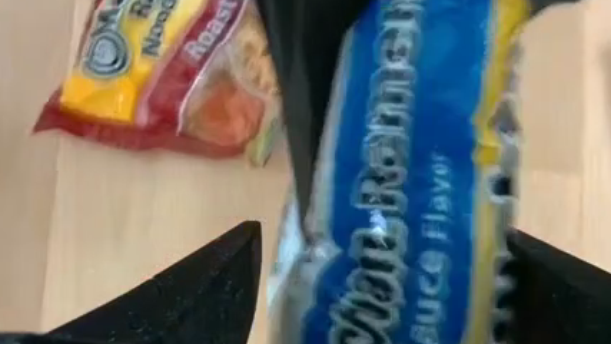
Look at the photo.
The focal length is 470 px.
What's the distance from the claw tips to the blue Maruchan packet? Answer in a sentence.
The gap from the gripper tips to the blue Maruchan packet is around 3.2 centimeters.
